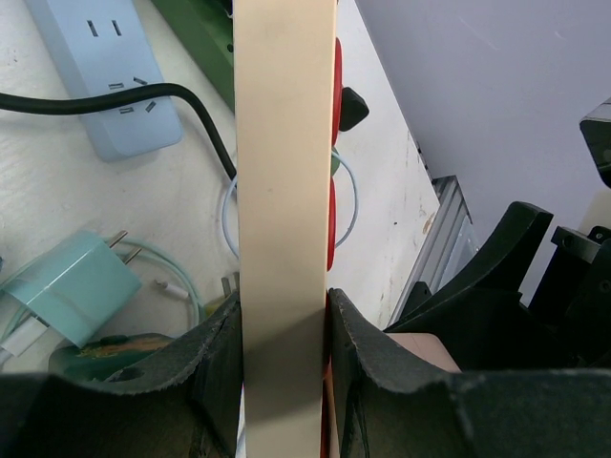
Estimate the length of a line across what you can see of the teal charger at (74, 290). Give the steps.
Actual span ~ 4.4 cm
Opposite edges: (40, 256), (106, 322)
Apparent span = sqrt((106 - 40)**2 + (322 - 256)**2) = 93 px
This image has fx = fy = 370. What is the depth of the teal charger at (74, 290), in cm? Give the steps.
Depth = focal length * actual span / apparent span = 370 * 4.4 / 93 = 17.5 cm
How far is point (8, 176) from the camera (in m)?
0.180
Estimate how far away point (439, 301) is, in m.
0.188
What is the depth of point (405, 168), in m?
0.483
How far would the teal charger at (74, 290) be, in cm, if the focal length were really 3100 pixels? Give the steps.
Depth = focal length * actual span / apparent span = 3100 * 4.4 / 93 = 146.7 cm
